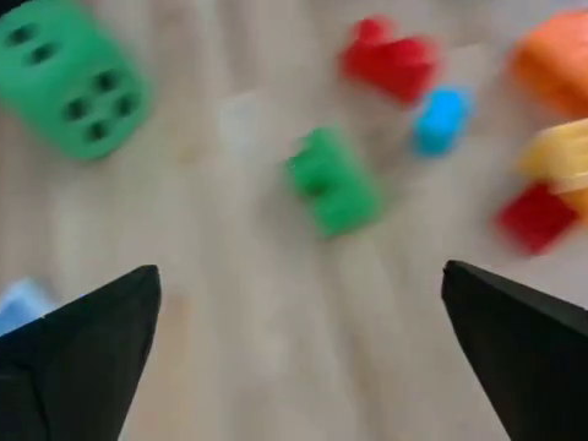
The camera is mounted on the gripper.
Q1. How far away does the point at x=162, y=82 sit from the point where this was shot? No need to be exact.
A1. Roughly 32 centimetres from the viewpoint.

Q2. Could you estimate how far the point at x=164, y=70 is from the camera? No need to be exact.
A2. It's roughly 32 centimetres from the lens.

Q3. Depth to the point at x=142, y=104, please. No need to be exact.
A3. It's 29 centimetres away.

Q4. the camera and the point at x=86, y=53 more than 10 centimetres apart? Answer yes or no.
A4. yes

